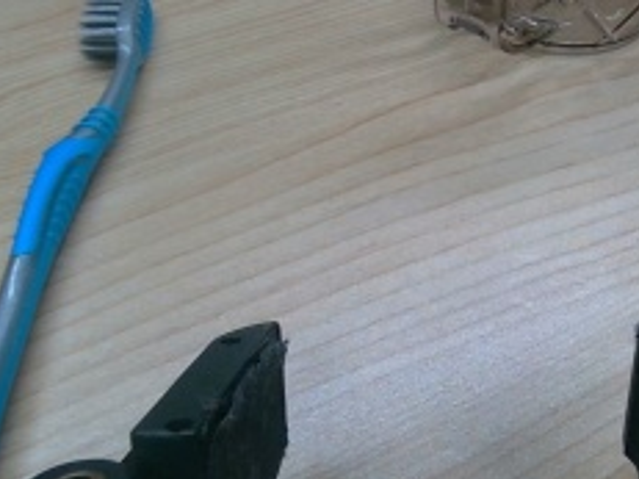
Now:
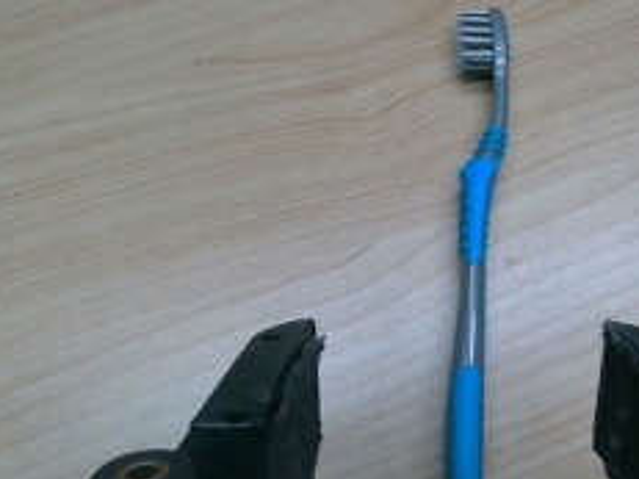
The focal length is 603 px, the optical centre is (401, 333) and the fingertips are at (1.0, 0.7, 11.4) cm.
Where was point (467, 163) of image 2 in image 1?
[55, 145]
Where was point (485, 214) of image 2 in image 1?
[52, 198]
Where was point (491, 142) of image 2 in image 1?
[90, 120]
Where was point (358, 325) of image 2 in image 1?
out of view
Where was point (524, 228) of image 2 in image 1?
[131, 218]
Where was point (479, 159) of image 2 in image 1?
[71, 139]
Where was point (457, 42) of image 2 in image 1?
[80, 23]
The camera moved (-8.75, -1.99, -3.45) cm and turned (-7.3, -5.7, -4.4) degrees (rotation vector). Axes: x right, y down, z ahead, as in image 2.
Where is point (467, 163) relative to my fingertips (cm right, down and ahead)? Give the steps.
Match in image 1: (55, 145)
Lens distortion: small
Corrected for the turn = (55, 145) rotated by (7.3, 5.7, 4.4) degrees = (134, 44)
Parallax in x = 134 - 467 = -333 px
Pixels from centre = 134 - 401 = -267 px
Depth = (focal length * move right - pixels from centre * move ahead) / parallax = (603 * (-8.75) - (-267) * (-3.45)) / (-333) = (-5276.25 - 921.15) / (-333) = -6197.4 / (-333) = 18.6 cm
Right of the camera = (x - centre x) * depth / focal length = (467 - 401) * 18.6 / 603 = 2.0 cm
Down from the camera = (y - centre y) * depth / focal length = (163 - 333) * 18.6 / 603 = -5.2 cm
From the fingertips = (right, down, depth) - fingertips = (2.0, -5.2, 18.6) - (1.0, 0.7, 11.4) = (1.0, -5.9, 7.2) cm
If I closed now, would that point be between the fingertips? no
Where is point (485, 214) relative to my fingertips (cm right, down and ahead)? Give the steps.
Match in image 1: (52, 198)
Lens distortion: small
Corrected for the turn = (52, 198) rotated by (7.3, 5.7, 4.4) degrees = (130, 99)
Parallax in x = 130 - 485 = -355 px
Pixels from centre = 130 - 401 = -271 px
Depth = (focal length * move right - pixels from centre * move ahead) / parallax = (603 * (-8.75) - (-271) * (-3.45)) / (-355) = (-5276.25 - 934.95) / (-355) = -6211.2 / (-355) = 17.5 cm
Right of the camera = (x - centre x) * depth / focal length = (485 - 401) * 17.5 / 603 = 2.4 cm
Down from the camera = (y - centre y) * depth / focal length = (214 - 333) * 17.5 / 603 = -3.5 cm
From the fingertips = (right, down, depth) - fingertips = (2.4, -3.5, 17.5) - (1.0, 0.7, 11.4) = (1.4, -4.2, 6.1) cm
If I closed now, would that point be between the fingertips? no
